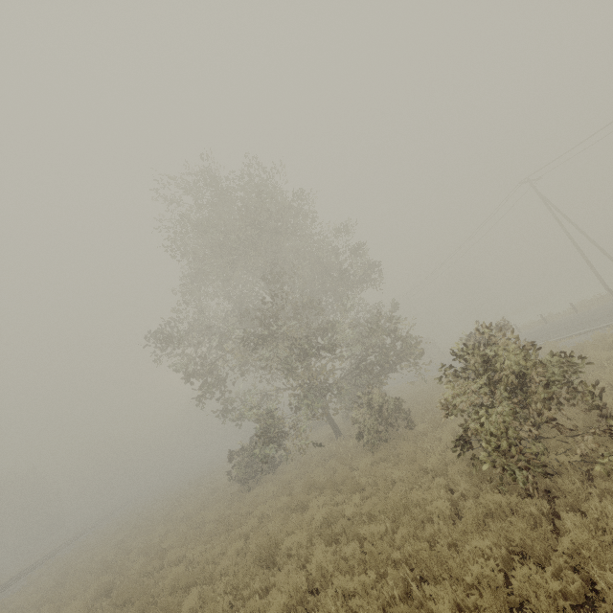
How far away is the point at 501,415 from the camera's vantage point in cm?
648

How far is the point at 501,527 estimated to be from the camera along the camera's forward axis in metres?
5.46

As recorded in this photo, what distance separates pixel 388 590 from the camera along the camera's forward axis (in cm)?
523

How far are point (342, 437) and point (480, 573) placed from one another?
1443 centimetres

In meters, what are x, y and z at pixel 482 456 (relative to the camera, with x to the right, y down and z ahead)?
(3.43, 2.93, 5.98)

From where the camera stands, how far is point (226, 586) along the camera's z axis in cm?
771

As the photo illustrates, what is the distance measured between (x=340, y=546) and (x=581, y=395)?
6.44m

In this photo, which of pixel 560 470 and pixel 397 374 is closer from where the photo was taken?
pixel 560 470

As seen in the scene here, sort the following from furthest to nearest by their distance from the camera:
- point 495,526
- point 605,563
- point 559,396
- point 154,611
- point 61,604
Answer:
point 61,604, point 154,611, point 559,396, point 495,526, point 605,563

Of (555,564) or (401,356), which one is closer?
(555,564)

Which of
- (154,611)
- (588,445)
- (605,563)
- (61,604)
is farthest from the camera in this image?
(61,604)

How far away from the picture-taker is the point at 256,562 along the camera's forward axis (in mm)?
8469

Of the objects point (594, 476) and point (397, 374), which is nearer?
point (594, 476)

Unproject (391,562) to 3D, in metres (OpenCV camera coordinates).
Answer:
(1.68, 5.07, 6.06)

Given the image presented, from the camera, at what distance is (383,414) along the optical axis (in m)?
13.8

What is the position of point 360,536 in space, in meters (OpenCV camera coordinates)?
(1.27, 5.41, 7.20)

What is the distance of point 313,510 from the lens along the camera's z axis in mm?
9508

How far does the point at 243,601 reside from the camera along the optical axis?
7.33 m

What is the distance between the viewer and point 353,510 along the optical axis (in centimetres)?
859

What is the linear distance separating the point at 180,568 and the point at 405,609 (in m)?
9.85
